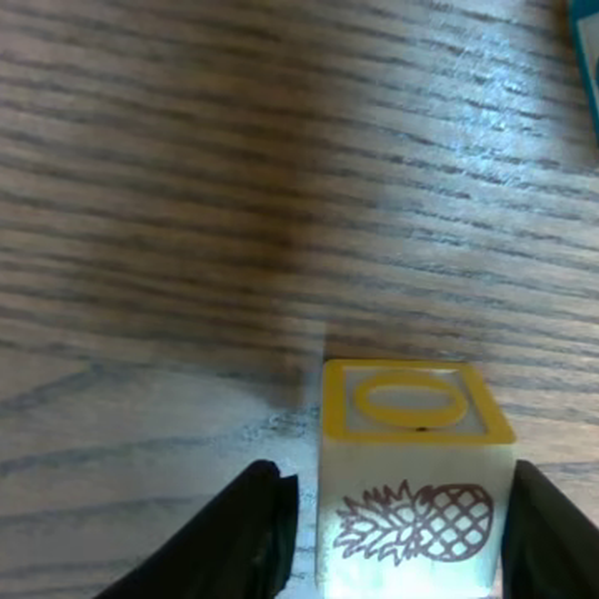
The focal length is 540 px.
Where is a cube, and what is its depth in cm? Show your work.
Location: (418, 438)
Endpoints: (320, 478), (511, 483)
Span in pixels = sqrt((511 - 320)^2 + (483 - 478)^2) = 191 px
Real span: about 2.9 cm
Depth = focal length * real span / span in pixels = 540 * 2.9 / 191 = 8.2 cm
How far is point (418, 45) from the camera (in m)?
0.092
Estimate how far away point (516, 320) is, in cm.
10.8
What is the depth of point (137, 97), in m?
0.091
